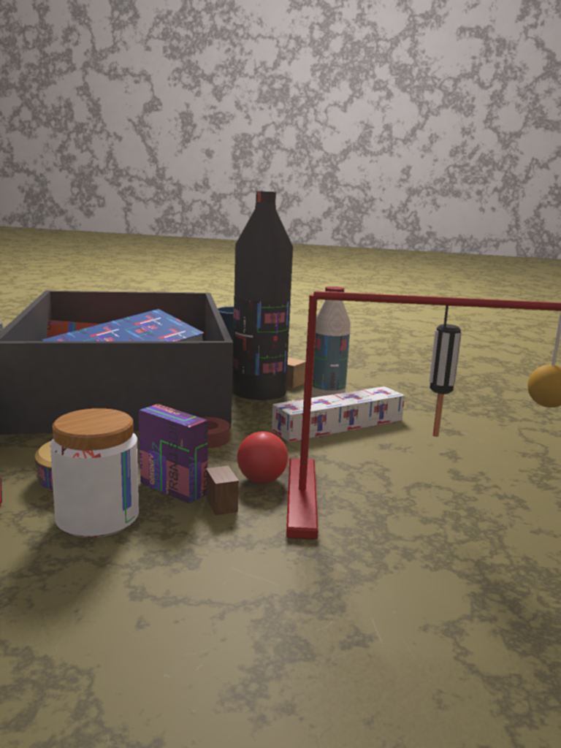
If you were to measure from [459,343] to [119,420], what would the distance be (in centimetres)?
33.4

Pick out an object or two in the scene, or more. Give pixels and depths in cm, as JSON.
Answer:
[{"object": "screwdriver", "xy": [444, 366], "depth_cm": 60.9}, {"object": "bottle", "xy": [331, 348], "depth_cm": 95.8}]

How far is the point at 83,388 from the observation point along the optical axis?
795 millimetres

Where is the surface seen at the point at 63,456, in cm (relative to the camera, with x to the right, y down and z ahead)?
(-19.0, 7.3, 54.6)

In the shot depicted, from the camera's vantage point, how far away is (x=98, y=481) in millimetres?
552

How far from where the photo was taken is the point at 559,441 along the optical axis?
851 millimetres

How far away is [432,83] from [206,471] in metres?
3.413

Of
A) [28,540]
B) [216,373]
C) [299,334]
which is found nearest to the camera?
[28,540]

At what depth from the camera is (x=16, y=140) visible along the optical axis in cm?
399.9

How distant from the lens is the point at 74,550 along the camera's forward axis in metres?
0.552

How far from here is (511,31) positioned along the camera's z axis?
10.858 ft

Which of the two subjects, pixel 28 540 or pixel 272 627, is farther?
pixel 28 540

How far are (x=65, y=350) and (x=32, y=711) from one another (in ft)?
1.554

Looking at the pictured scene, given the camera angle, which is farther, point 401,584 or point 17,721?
point 401,584

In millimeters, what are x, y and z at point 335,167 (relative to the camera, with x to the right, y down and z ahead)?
(325, -1217, 3668)

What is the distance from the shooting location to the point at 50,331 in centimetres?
99.9

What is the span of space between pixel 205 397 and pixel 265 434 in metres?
0.172

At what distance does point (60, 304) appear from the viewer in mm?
1136
